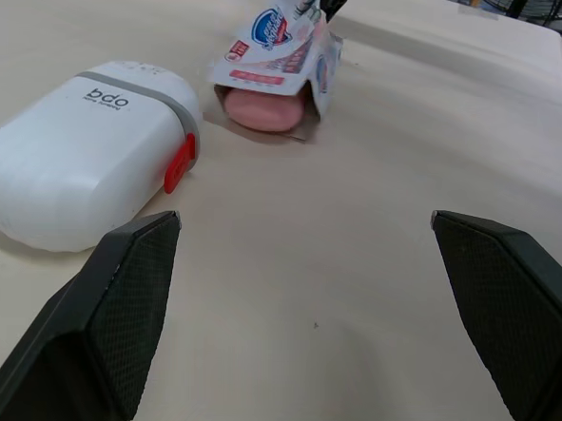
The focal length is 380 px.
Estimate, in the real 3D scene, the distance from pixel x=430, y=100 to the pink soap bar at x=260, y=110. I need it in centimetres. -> ~16.1 centimetres
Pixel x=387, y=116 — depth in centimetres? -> ~27.0 centimetres
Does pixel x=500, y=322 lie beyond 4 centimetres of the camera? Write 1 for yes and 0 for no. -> 1
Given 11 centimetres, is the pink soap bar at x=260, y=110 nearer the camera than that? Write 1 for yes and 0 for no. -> 0
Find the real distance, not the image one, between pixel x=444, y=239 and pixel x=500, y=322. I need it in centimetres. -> ~2.8 centimetres
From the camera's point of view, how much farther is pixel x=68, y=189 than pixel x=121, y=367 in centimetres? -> ~6.8 centimetres
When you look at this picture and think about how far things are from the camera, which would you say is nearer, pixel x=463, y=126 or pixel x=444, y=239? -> Pixel x=444, y=239
